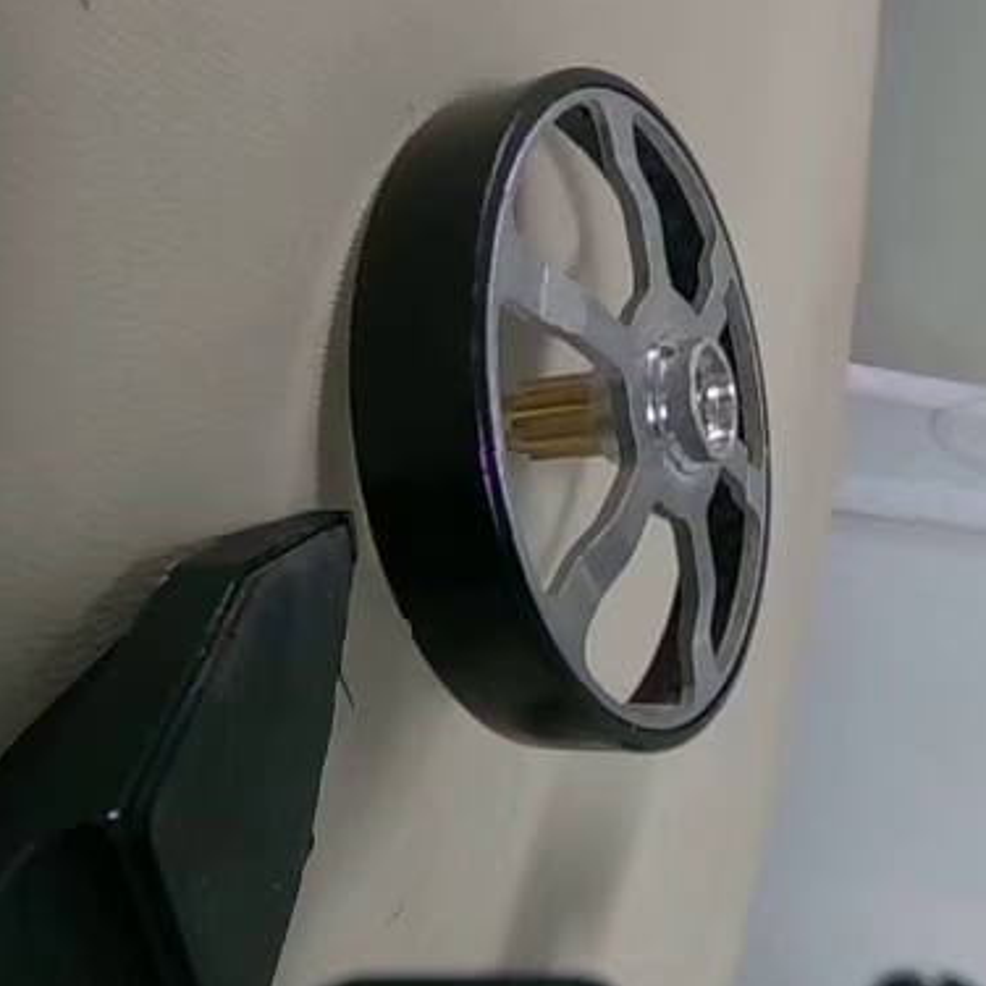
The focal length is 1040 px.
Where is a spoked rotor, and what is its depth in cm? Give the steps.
Pixel: (567, 410)
Edges: (531, 84), (586, 746)
Size in the image = sqrt((586 - 531)**2 + (746 - 84)**2) = 664 px
Physical size ~ 7.7 cm
Distance = focal length * physical size / size in the image = 1040 * 7.7 / 664 = 12.1 cm
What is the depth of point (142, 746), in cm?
6.2
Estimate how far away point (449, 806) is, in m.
0.145
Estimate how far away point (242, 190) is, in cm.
9.5
